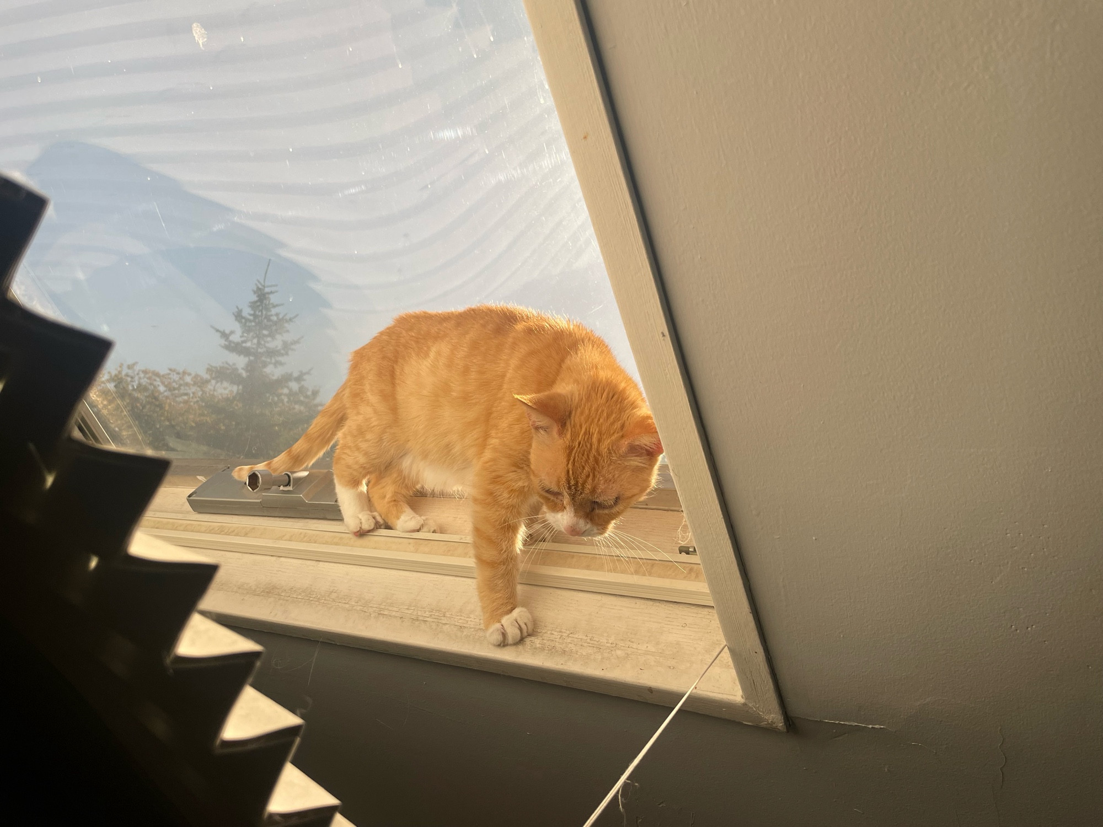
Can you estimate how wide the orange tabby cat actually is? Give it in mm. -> 404
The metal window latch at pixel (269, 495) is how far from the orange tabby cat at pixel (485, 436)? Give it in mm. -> 222
